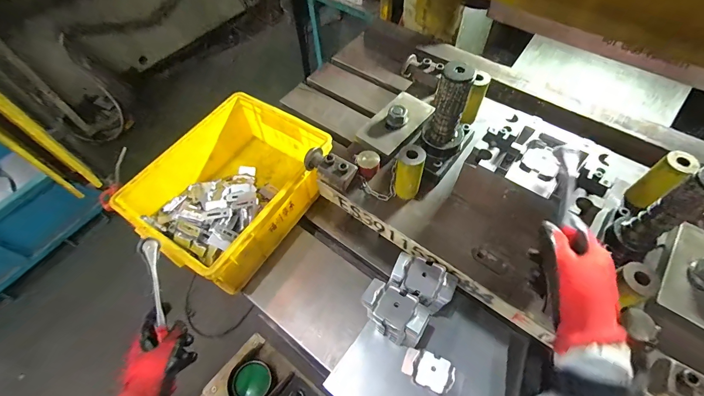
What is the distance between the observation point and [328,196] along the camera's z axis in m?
0.61

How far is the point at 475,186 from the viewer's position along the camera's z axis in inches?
21.41

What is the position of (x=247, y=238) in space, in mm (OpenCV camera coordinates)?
(-173, 68, 556)

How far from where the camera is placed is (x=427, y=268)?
1.677ft

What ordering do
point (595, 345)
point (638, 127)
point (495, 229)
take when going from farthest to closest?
point (638, 127) → point (495, 229) → point (595, 345)

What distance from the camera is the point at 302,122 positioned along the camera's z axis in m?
0.69

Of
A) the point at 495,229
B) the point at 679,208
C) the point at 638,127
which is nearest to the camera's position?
the point at 679,208

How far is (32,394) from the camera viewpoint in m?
1.43

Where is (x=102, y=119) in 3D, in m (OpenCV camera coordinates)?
(-1.621, -0.511, 2.177)

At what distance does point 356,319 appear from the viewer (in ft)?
1.96

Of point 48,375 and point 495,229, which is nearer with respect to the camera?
point 495,229

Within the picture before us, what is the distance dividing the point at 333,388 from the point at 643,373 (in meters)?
0.42

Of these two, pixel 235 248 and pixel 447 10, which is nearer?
pixel 447 10

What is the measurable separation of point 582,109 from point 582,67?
393mm

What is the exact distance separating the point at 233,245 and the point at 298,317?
0.18 metres

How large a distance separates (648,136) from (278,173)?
81.0cm

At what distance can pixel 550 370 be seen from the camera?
0.32 m

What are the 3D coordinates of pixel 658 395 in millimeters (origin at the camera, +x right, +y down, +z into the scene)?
(361, 232, 395)

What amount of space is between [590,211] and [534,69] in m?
0.80

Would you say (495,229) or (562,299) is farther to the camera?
(495,229)

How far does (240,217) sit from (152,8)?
2.43 m

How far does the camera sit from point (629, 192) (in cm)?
54.1

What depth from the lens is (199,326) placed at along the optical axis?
65.30 inches
